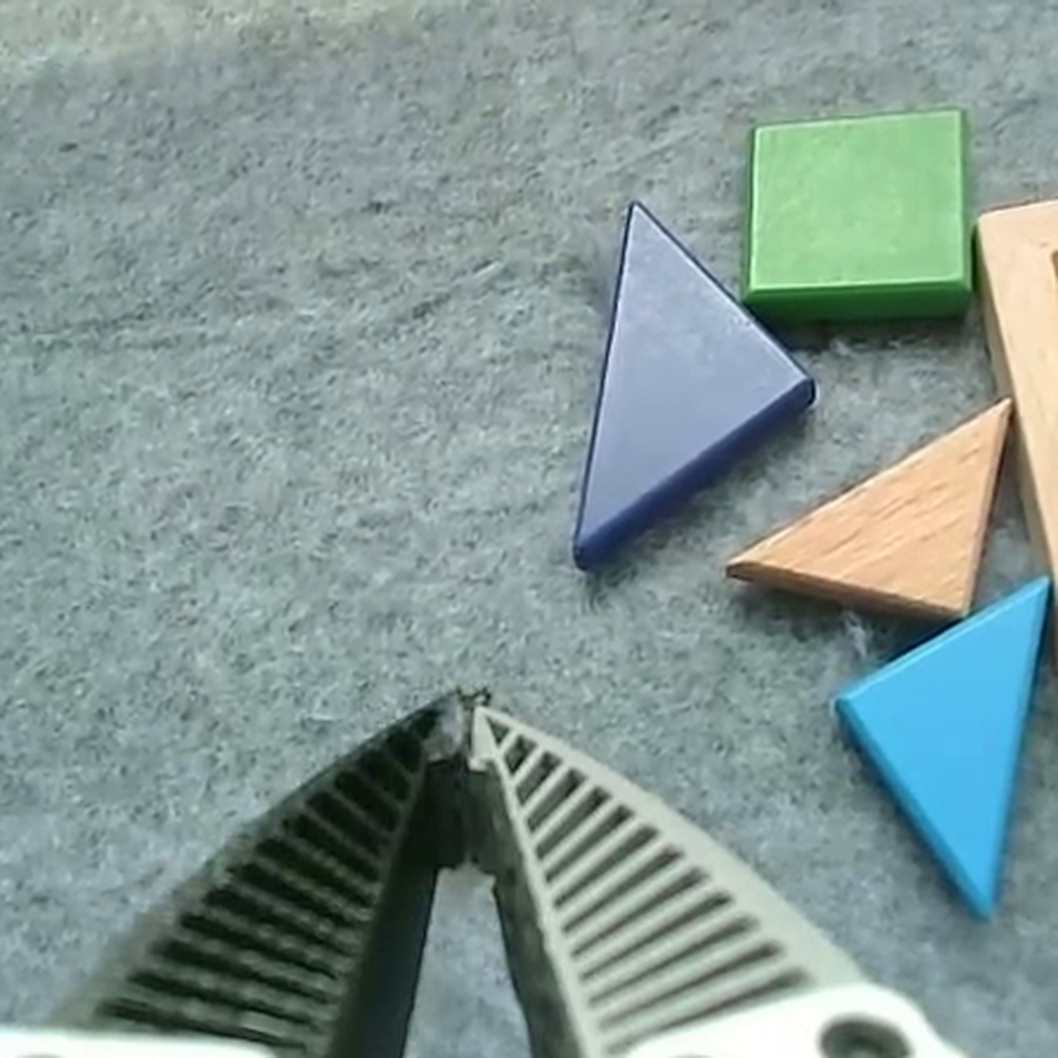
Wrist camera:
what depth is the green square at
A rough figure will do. 0.17 m.
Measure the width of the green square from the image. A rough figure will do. 0.03 m.
